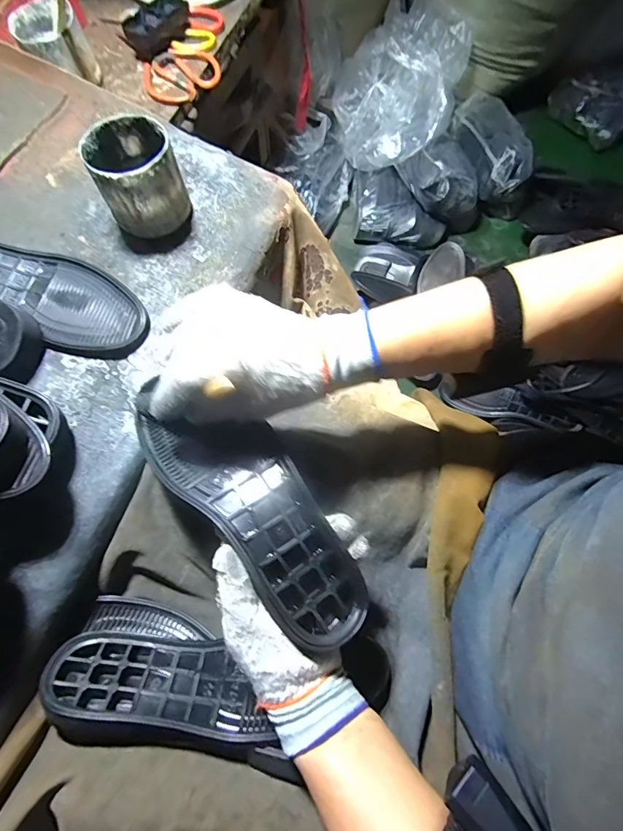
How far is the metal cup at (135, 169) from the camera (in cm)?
45.7
